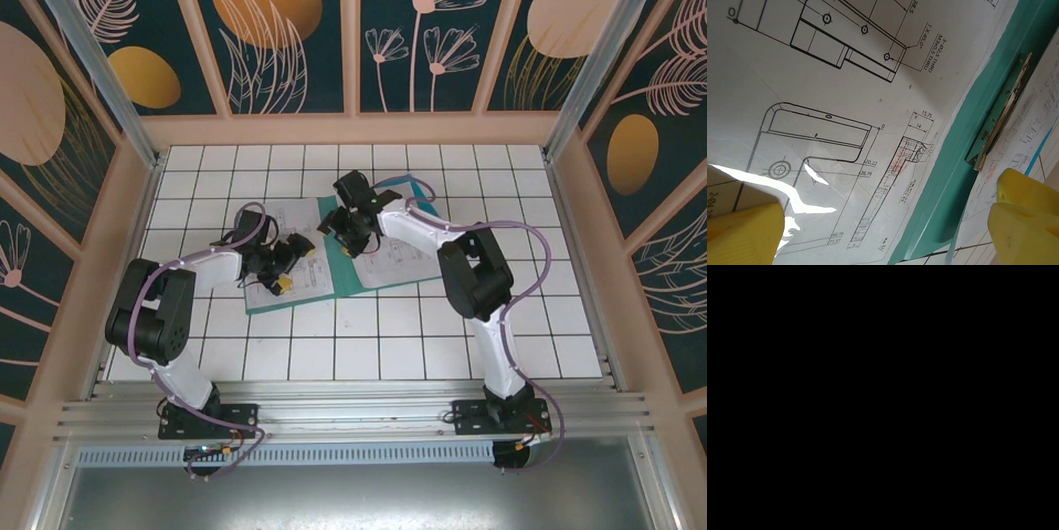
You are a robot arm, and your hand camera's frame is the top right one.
Input: Depth reading at the files at column 845, row 82, in metres? Number only.
Output: 0.086
Input: How far are the point at column 778, row 200 and the metal clip at column 998, row 116 from each other, in metres? Number only.
Output: 0.161
Input: Distance, the point at column 797, row 252 to the files at column 845, row 82, in metres? Number only.
Output: 0.088
Input: Camera-to-metal clip at column 998, row 116 range, in metres? Number only.
Output: 0.168
Input: For the point at column 797, row 252 and the point at column 818, row 141, which is farther from the camera?
Output: point at column 797, row 252
Input: Range to the point at column 798, row 152, in metres? Number only.
Output: 0.086
Input: Compare the depth of the point at column 824, row 114 and the point at column 1046, row 234. Which is farther?
Output: point at column 824, row 114
Input: If you measured from the camera, would the point at column 890, row 180 or the point at column 778, row 200 be closer?
Output: point at column 778, row 200
